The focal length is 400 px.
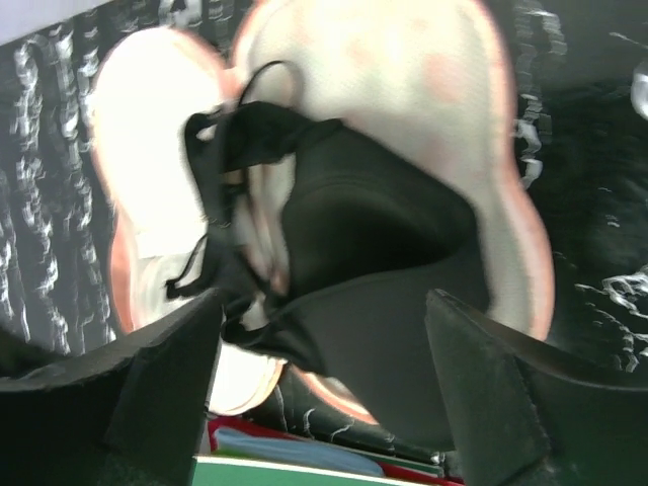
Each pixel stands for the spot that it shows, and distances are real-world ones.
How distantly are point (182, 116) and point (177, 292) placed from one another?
141 millimetres

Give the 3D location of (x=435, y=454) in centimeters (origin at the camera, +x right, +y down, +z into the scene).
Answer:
(7.8, 15.1, 28.6)

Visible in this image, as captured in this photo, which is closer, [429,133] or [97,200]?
[429,133]

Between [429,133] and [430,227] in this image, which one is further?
[429,133]

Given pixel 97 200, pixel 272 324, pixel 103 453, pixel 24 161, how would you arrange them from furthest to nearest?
pixel 24 161 → pixel 97 200 → pixel 272 324 → pixel 103 453

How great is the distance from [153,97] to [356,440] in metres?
0.324

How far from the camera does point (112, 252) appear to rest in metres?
0.398

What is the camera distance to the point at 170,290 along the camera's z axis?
326 millimetres

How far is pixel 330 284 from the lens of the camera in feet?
0.842

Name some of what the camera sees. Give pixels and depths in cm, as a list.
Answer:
- straps [208,213]: 28.1 cm

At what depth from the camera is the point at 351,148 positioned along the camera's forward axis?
235mm

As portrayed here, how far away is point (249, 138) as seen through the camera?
0.262 m

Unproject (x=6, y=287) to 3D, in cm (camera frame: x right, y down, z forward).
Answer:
(-45.4, 5.6, 55.3)

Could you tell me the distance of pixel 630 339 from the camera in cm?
21.7

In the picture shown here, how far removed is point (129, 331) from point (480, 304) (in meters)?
0.350

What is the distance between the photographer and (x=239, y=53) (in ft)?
0.944

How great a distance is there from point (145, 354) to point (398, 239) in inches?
6.36

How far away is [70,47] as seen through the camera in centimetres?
39.1
